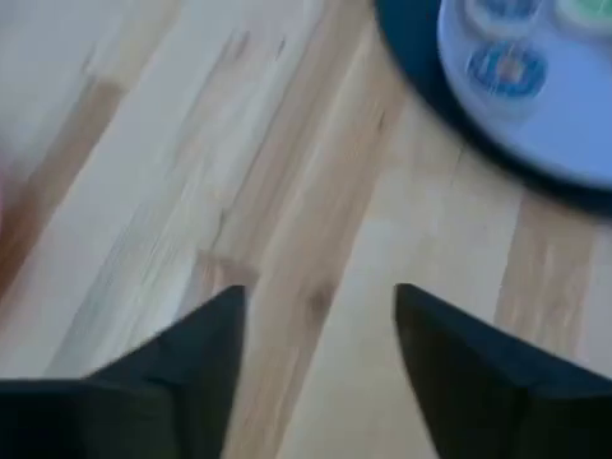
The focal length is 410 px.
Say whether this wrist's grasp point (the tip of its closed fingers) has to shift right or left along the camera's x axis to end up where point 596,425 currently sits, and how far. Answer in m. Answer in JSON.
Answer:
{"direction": "right", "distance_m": 0.028}

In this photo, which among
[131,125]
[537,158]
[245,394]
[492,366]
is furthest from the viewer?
[131,125]

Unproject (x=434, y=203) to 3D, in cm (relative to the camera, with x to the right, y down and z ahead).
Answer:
(7.9, -1.6, 26.0)

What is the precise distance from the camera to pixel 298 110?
276 millimetres

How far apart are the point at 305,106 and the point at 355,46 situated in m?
0.062

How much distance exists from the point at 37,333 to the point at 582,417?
251mm

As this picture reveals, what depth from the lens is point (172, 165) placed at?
25.7 cm

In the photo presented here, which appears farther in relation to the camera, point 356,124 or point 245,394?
point 356,124

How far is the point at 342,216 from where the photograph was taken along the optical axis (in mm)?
253

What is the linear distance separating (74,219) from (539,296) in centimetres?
27.9

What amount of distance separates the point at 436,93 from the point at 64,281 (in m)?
0.261

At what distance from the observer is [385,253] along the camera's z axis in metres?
0.248

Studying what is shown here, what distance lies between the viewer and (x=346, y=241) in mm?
248

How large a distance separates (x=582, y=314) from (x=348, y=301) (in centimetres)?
13.5

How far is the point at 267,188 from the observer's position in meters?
0.256

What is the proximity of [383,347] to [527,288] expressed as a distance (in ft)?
0.305

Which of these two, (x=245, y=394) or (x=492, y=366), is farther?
(x=245, y=394)

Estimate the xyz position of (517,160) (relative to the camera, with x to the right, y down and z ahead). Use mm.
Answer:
(134, -44, 268)

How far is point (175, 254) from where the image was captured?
23.9 centimetres

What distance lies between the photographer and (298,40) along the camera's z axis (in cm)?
29.5

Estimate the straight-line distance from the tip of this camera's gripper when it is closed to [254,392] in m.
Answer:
0.131

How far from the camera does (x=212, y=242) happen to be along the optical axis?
9.56 inches

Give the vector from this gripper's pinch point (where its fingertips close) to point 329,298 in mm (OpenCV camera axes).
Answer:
(8, 19, 127)

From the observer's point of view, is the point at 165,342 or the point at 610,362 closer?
the point at 165,342

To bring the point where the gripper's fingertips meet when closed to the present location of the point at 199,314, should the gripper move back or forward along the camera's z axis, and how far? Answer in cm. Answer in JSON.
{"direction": "back", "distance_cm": 2.5}

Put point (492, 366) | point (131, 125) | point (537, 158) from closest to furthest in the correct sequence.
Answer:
point (492, 366), point (537, 158), point (131, 125)

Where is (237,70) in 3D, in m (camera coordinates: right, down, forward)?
(-0.047, -0.109, 0.283)
